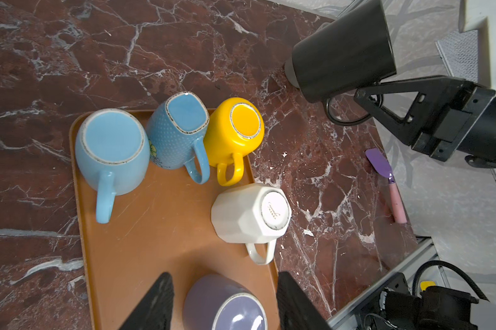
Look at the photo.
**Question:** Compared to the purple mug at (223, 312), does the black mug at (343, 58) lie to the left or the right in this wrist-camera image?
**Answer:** right

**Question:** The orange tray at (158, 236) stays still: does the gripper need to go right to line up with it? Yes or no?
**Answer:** no

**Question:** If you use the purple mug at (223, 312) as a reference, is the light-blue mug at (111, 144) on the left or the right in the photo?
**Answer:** left

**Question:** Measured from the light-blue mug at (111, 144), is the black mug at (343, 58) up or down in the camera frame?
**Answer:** up

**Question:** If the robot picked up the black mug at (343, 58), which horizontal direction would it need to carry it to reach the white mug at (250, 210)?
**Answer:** left

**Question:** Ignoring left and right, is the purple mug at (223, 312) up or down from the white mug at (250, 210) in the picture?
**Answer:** down

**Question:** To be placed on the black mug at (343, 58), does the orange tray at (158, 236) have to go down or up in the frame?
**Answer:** up

